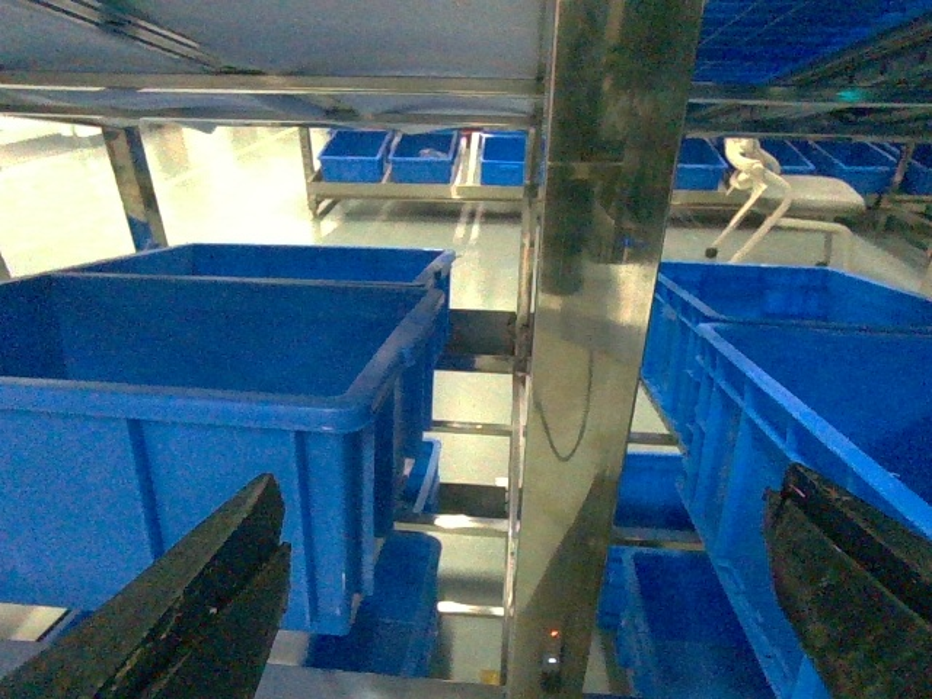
[request] How far must the arm move sideways so the gripper is aligned with the blue box seen at 108,450?
[reply] 8.9 in left.
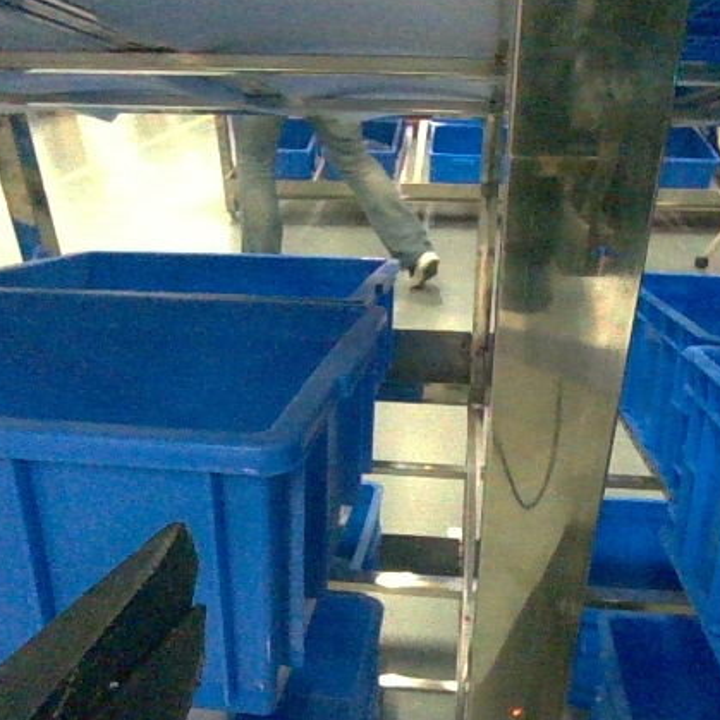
[request] How far must the arm move sideways so the gripper is aligned with the blue box seen at 81,449?
[reply] 6.7 in left.
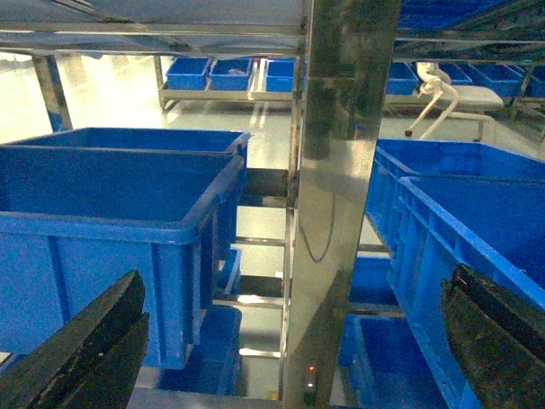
[request] How far must the arm move sideways so the gripper is aligned with the blue box seen at 38,255?
[reply] 8.8 in left.
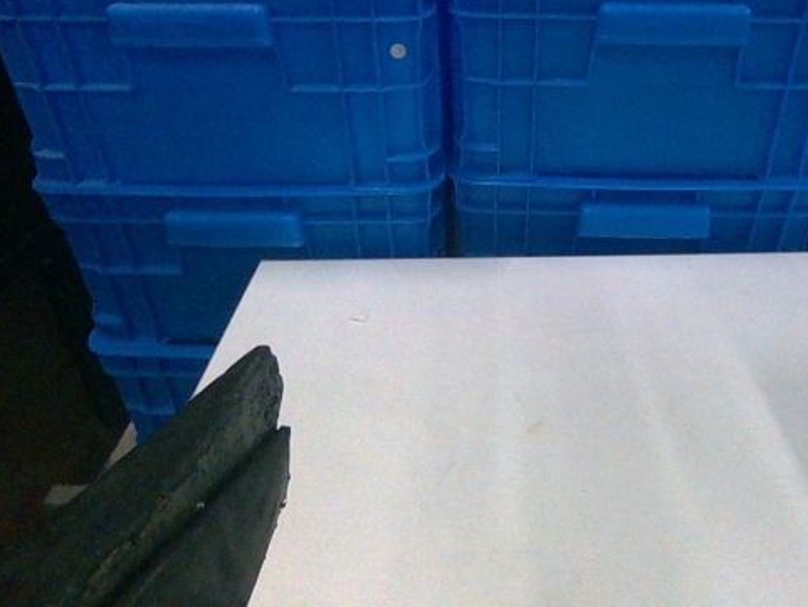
[request] How far must the arm move sideways so the gripper is aligned with the blue box seen at 207,47?
[reply] 8.1 in left.
